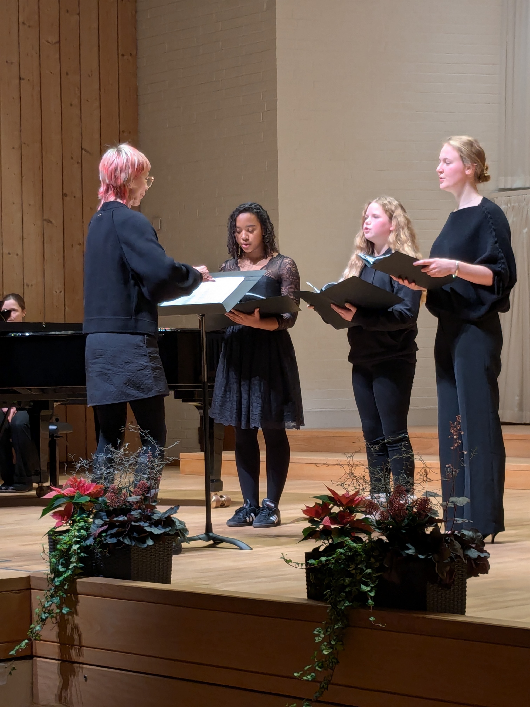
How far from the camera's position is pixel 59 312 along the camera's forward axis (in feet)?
50.4

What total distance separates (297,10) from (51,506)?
9664 millimetres

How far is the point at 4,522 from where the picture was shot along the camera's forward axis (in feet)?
29.3

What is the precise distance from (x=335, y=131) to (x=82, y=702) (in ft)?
32.0

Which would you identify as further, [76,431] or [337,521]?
[76,431]

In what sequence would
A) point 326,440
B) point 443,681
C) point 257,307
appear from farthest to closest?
point 326,440 → point 257,307 → point 443,681

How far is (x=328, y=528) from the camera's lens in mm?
4761

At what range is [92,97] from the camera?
52.4 feet

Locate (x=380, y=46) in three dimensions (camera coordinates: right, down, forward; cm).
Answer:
(92, -244, 1485)

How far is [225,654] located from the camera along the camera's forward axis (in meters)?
5.08

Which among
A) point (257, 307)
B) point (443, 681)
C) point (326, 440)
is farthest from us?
point (326, 440)

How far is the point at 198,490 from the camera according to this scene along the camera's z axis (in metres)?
11.6

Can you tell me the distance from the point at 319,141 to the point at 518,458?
369cm

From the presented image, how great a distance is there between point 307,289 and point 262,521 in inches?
249

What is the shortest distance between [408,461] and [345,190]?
25.3ft

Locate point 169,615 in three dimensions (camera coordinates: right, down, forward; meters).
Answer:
(-0.27, 0.74, 5.30)

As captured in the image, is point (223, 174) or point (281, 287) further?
point (223, 174)

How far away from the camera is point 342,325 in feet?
25.5

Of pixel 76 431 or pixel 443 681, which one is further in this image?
pixel 76 431

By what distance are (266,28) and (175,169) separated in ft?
5.79

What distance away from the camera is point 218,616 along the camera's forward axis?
5108mm

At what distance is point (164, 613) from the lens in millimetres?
5317

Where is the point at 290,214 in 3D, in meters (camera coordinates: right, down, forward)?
(0.20, -1.10, 14.77)
